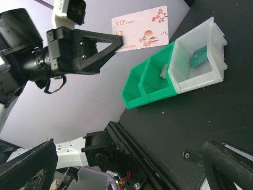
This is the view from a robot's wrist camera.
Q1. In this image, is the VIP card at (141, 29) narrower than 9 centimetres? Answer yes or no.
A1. Yes.

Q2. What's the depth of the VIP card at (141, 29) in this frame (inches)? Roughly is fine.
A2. It's 9 inches away.

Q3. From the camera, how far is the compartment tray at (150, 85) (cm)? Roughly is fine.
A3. The depth is 54 centimetres.

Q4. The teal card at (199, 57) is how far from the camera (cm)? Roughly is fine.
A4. Close to 46 centimetres.

